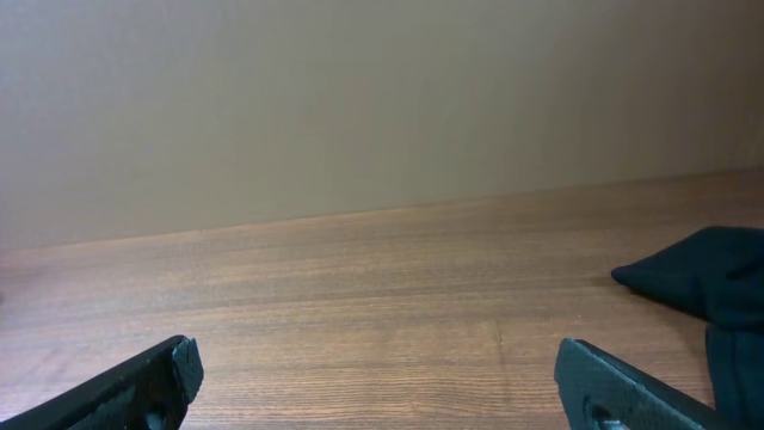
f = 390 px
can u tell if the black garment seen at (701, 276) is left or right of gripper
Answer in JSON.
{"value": "right"}
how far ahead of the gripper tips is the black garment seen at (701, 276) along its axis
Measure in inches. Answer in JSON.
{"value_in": 9}
